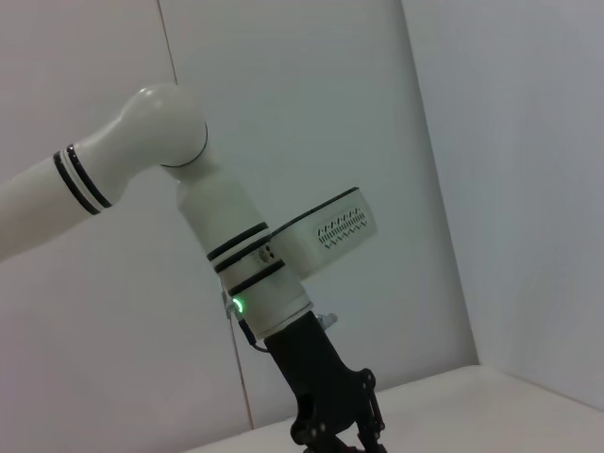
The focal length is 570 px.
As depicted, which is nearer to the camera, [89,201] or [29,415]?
[89,201]

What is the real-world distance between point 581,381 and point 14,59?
2.649ft

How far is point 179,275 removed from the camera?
799 mm

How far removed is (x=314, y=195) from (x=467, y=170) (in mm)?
221

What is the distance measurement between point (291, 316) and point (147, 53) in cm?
51.8

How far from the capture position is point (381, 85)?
87.2 centimetres

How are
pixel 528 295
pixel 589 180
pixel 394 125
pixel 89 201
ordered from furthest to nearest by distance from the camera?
1. pixel 394 125
2. pixel 528 295
3. pixel 589 180
4. pixel 89 201

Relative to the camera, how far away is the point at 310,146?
850 millimetres

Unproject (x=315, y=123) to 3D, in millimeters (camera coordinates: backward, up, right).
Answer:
(-851, 157, 10)

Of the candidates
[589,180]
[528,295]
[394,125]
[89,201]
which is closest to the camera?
[89,201]

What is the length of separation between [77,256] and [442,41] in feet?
1.89

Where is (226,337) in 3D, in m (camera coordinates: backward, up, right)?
(-0.814, -0.155, -0.116)

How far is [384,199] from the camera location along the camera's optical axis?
0.88 m

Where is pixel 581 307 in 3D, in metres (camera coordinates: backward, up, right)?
(-0.650, -0.089, 0.307)

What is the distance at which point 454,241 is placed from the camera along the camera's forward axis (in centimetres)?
88.1

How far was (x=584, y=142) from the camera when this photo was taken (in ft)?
1.95

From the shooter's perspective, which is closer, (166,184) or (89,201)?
(89,201)

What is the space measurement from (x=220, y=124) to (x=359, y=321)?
0.36 meters

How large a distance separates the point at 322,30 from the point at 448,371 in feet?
1.82

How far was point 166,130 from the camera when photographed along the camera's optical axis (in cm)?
40.0

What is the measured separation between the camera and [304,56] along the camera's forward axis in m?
0.85

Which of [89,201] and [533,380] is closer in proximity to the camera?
[89,201]

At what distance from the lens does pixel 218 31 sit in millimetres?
818
